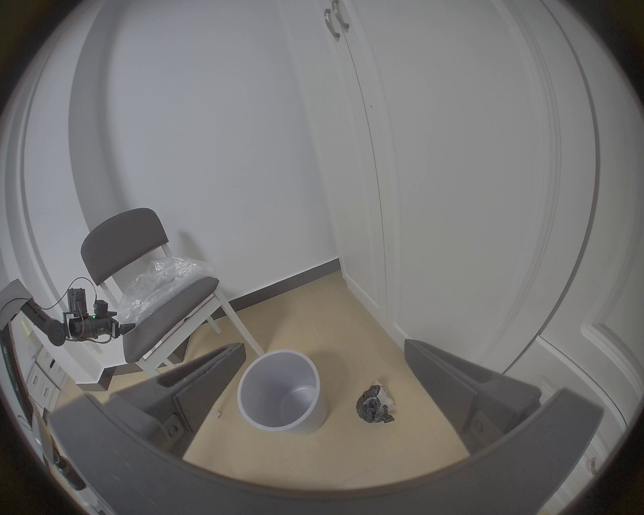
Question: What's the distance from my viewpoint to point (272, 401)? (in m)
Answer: about 0.476 meters

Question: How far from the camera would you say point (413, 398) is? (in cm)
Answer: about 43.5 centimeters

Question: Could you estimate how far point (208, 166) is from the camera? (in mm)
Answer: about 690 millimeters

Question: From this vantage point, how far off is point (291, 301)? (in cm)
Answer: about 102.3 centimeters

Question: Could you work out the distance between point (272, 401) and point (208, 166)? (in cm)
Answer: about 103.9 centimeters

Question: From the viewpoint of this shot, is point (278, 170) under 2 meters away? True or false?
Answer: true

